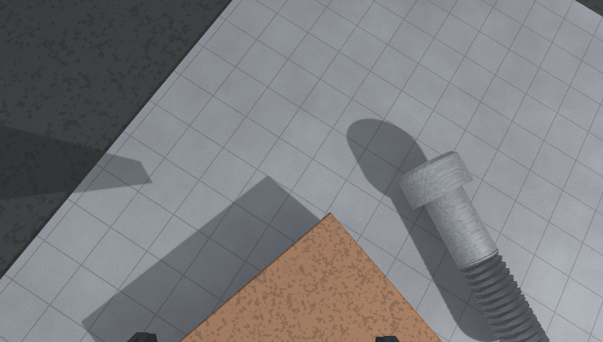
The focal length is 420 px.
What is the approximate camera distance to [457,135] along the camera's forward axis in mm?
224

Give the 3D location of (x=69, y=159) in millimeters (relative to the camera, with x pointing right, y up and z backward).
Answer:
(-111, 5, -200)

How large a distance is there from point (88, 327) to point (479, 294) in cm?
17.3

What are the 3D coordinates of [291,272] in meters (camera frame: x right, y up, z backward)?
(-0.004, -0.041, -0.170)

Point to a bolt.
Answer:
(477,255)

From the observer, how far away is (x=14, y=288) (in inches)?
7.08

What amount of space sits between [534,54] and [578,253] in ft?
0.375

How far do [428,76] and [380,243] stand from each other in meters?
0.097

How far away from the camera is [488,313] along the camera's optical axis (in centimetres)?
18.5

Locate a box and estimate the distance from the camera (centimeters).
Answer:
(301, 326), 16.4 centimeters

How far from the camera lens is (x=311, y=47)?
22.9 cm

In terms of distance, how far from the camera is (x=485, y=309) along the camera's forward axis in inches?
7.23

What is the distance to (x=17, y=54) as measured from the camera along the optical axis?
211 millimetres

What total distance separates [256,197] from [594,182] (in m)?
0.182

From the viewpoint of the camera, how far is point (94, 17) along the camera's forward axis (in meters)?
0.222

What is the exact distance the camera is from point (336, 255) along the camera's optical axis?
0.174m
